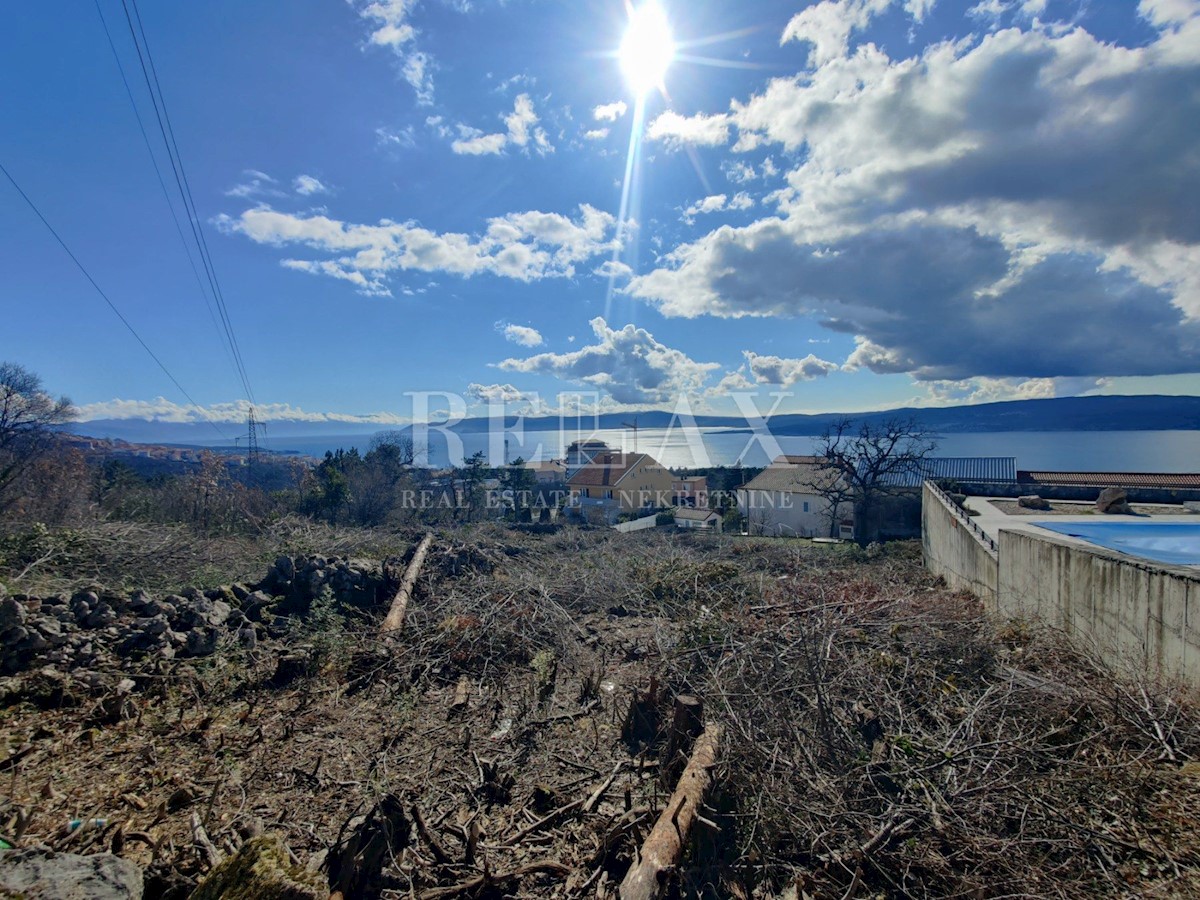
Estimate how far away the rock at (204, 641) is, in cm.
487.5
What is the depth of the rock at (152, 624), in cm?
478.5
